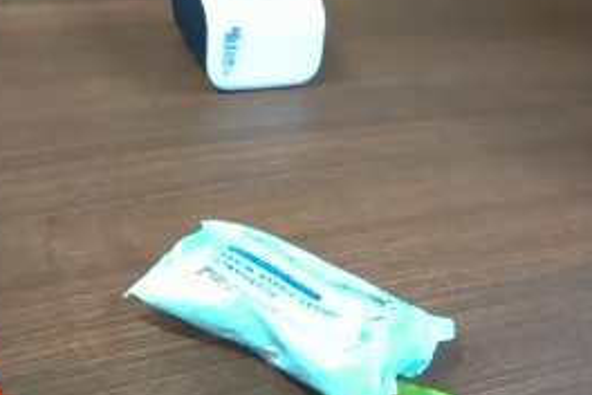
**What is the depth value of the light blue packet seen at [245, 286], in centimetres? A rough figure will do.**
The range from the camera to the light blue packet seen at [245, 286] is 32 centimetres.

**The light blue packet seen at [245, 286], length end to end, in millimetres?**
In the real world, the longest dimension of the light blue packet seen at [245, 286] is about 122 millimetres.

